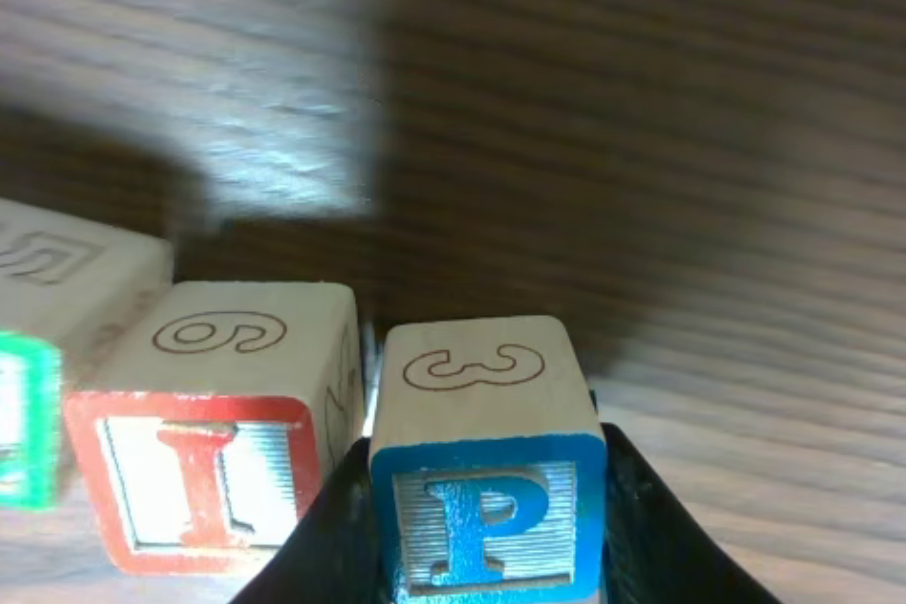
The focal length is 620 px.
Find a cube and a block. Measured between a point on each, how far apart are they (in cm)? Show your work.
Cube: pixel (10, 283), depth: about 7.5 cm
Block: pixel (486, 448), depth: about 7.5 cm
Difference across the image: about 6.2 cm
Depth difference = 7.5 - 7.5 = 0.0 cm
Total distance = sqrt(difference across the image^2 + depth difference^2) = sqrt(6.2^2 + 0.0^2) = 6.2 cm
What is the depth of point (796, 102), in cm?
8.8
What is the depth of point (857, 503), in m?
0.120
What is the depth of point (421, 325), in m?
0.101
